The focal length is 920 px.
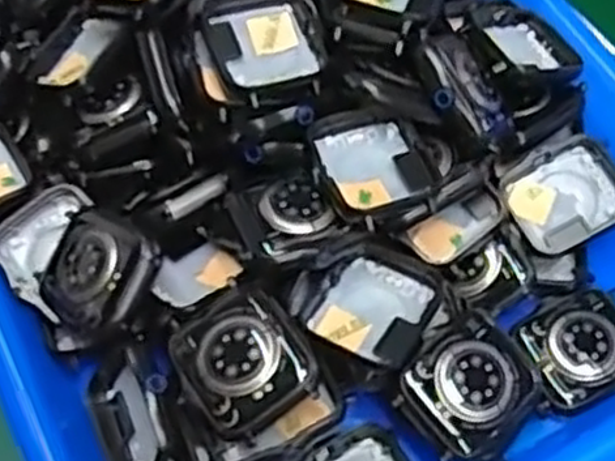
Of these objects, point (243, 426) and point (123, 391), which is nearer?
point (243, 426)

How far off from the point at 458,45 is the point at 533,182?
0.057m

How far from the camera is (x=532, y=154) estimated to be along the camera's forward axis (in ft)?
1.090

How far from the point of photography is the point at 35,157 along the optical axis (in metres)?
0.337

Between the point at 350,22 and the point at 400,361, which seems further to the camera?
the point at 350,22

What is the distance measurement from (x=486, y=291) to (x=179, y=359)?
0.106 m

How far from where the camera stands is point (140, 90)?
33.6 cm

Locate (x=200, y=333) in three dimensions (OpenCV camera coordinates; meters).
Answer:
(-0.033, 0.032, 0.289)

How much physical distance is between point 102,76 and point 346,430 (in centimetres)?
15.0

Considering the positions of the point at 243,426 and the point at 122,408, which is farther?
the point at 122,408

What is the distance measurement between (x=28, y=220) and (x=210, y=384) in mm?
95

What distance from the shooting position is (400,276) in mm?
311

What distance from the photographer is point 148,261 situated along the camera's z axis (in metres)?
0.297

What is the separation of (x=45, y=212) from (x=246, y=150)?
0.073 meters

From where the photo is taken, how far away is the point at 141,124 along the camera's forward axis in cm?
32.6

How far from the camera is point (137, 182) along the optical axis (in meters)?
0.347

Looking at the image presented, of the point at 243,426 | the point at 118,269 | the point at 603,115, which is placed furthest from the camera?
the point at 603,115

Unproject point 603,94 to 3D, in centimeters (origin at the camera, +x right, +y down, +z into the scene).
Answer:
(11.4, -5.2, 34.7)

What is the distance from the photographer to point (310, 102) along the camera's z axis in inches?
12.38

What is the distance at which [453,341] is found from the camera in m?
0.289

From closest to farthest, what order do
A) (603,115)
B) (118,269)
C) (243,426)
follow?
(243,426) < (118,269) < (603,115)

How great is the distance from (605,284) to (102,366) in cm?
17.7

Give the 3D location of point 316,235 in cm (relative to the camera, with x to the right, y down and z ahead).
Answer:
(0.3, 0.2, 29.6)
